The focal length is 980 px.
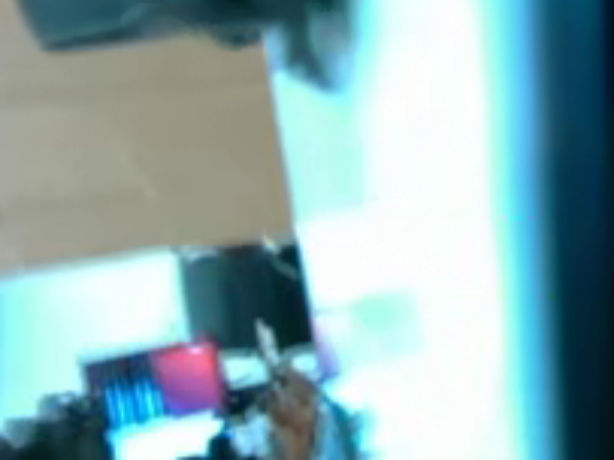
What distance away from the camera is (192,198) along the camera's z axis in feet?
3.059

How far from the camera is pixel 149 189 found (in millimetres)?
925

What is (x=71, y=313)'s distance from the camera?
3.442 metres

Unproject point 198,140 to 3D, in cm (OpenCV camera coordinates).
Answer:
(-9.2, -8.1, 91.5)

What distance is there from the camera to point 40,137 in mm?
895

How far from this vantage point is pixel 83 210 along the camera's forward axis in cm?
92.4

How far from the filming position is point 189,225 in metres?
0.941

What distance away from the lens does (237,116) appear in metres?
0.912

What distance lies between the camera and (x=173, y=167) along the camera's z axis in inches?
36.27

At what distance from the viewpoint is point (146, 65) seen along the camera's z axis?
88.6 cm
